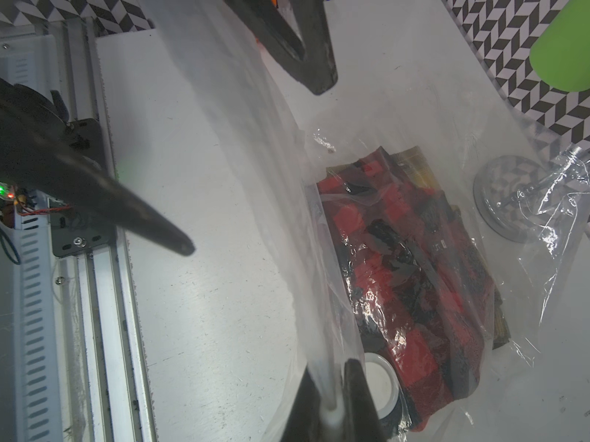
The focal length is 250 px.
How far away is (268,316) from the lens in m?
0.340

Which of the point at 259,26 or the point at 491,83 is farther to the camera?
the point at 491,83

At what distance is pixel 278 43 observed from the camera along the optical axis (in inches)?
3.58

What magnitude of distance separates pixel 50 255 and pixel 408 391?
0.486 meters

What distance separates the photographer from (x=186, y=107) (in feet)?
1.452

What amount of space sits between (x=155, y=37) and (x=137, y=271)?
0.414 m

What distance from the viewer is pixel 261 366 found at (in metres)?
0.320

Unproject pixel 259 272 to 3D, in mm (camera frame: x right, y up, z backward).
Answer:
(-49, -71, -359)

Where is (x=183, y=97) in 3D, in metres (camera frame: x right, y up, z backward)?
(-0.193, 0.200, -0.449)

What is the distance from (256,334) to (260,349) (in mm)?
18

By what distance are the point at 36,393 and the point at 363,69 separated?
0.681 meters

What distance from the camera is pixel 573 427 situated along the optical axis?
1.025 feet

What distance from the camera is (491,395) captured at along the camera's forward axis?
32.0 cm

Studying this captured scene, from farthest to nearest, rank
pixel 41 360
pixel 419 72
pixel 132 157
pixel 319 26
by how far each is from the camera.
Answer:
1. pixel 419 72
2. pixel 132 157
3. pixel 41 360
4. pixel 319 26

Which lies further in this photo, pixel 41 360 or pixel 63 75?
pixel 63 75

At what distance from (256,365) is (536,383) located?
0.394 meters

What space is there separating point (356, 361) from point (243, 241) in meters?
0.309

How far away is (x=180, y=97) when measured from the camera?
449 millimetres

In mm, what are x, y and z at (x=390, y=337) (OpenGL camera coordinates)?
(113, -128, -283)

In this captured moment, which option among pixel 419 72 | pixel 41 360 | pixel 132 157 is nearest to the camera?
pixel 41 360

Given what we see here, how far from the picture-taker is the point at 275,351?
0.326 m

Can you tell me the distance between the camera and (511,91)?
481 mm

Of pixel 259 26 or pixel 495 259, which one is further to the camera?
pixel 495 259
